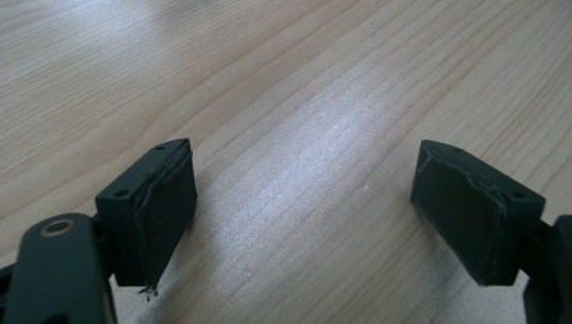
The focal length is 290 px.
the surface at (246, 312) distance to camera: 0.090m
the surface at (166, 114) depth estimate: 0.119m
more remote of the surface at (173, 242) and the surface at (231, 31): the surface at (231, 31)
